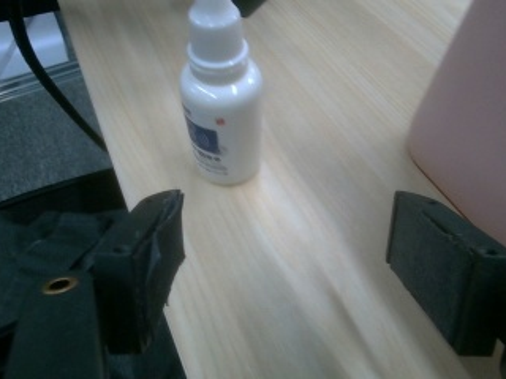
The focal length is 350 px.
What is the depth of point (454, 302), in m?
0.072
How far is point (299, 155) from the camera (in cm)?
16.9
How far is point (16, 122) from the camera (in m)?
1.213
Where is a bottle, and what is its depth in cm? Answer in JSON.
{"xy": [223, 111], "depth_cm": 12.1}
